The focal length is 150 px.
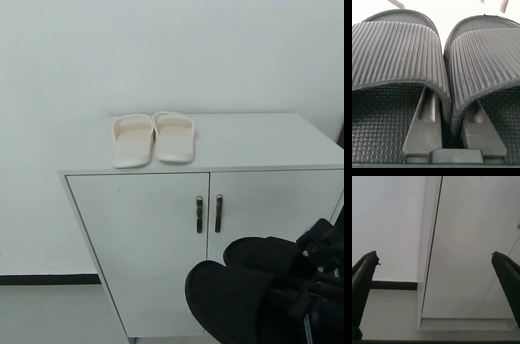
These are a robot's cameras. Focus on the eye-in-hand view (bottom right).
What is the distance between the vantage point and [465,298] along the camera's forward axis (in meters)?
0.675

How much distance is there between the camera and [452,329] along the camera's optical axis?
86.6 cm

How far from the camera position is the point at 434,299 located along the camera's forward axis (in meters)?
0.641

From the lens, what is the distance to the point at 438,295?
0.628m

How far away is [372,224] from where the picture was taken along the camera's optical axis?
695mm

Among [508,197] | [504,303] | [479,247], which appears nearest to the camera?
[508,197]

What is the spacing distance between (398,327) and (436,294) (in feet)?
1.211

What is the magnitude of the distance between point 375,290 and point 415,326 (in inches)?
13.28

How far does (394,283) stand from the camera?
36.56 inches

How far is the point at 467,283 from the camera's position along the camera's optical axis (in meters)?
0.603

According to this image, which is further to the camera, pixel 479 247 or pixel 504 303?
pixel 504 303

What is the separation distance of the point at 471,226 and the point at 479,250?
0.320 ft

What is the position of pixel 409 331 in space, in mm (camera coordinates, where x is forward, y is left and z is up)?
(815, 145, -392)

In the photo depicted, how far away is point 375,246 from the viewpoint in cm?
76.4

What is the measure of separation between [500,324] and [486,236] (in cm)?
71.3

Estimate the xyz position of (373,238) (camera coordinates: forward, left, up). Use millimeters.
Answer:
(736, 312, 109)

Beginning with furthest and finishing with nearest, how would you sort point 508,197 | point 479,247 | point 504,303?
point 504,303 → point 479,247 → point 508,197

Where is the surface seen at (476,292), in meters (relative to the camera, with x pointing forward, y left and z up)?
(0.654, -0.170, -0.139)

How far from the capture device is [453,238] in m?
0.454

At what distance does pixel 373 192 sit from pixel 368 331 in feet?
2.266

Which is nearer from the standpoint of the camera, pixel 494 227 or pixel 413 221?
pixel 494 227

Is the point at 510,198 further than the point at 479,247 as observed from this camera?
No

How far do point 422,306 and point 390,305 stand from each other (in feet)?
1.053
